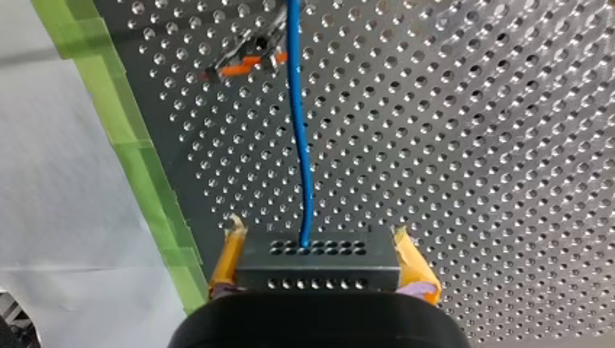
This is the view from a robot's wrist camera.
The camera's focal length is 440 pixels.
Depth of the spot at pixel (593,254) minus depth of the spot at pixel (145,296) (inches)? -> -4.3 inches
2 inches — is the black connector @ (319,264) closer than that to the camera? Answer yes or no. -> No
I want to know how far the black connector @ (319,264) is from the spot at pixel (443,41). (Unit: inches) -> 10.5 inches
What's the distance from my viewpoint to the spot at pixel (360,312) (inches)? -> 3.1 inches
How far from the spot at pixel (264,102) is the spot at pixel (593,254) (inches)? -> 13.2 inches
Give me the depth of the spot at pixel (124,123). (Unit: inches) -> 15.4 inches
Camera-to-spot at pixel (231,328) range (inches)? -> 3.0 inches
